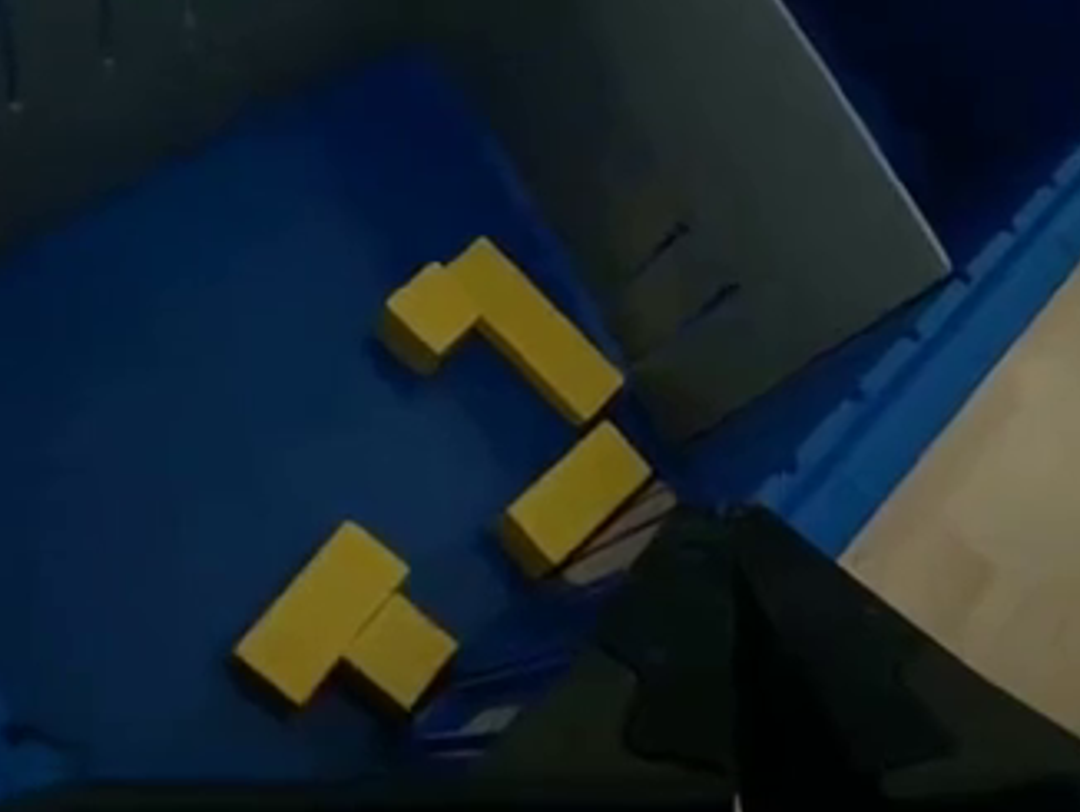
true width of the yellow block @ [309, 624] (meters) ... 0.028
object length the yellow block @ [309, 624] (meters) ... 0.059
